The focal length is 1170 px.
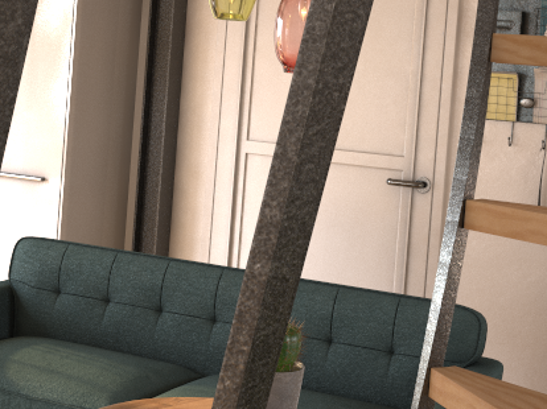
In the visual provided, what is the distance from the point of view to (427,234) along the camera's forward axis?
17.4 ft

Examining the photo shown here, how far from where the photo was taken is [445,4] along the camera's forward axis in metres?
5.17

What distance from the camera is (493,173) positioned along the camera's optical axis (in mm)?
5174

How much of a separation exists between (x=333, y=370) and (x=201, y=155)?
2.08 m

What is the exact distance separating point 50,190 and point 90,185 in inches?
9.4

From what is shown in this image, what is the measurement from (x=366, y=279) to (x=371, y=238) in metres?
0.19

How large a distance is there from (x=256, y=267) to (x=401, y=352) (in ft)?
10.8

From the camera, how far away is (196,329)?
4164 millimetres

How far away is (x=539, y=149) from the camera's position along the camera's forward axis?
5.08 meters

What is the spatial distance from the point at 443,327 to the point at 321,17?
3.46 feet

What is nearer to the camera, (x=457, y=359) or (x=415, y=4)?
(x=457, y=359)

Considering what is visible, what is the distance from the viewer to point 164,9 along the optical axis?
571cm

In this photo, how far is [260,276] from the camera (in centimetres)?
62

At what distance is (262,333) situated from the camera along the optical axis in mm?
634

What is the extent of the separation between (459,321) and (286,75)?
2.07m

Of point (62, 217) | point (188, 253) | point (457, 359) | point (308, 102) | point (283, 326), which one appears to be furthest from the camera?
point (188, 253)

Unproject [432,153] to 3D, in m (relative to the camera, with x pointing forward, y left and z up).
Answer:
(5.26, -0.71, 0.23)

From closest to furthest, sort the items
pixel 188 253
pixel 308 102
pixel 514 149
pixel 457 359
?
pixel 308 102 < pixel 457 359 < pixel 514 149 < pixel 188 253

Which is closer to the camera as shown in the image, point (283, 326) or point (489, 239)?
point (283, 326)

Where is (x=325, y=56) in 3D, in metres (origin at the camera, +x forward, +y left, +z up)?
(0.61, -0.03, 0.08)

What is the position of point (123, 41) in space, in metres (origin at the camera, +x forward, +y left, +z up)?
(5.75, 0.74, 0.81)

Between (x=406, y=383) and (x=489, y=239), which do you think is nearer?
(x=406, y=383)

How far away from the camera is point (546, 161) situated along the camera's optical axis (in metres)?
5.07
